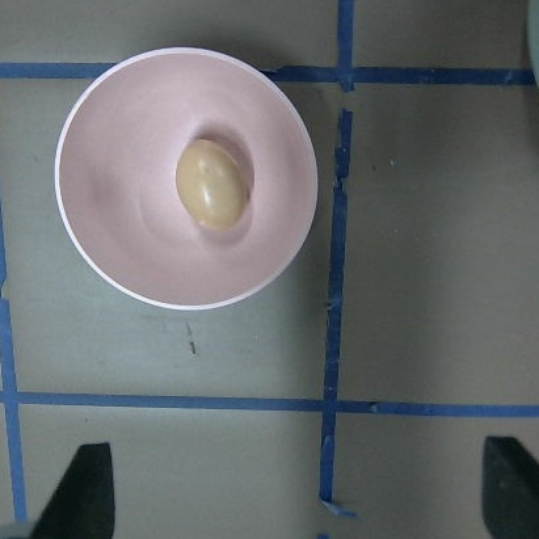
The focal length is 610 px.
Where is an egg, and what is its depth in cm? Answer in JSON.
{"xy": [211, 188], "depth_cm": 33.2}
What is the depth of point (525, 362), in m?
0.368
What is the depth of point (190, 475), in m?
0.397
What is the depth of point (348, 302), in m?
0.370
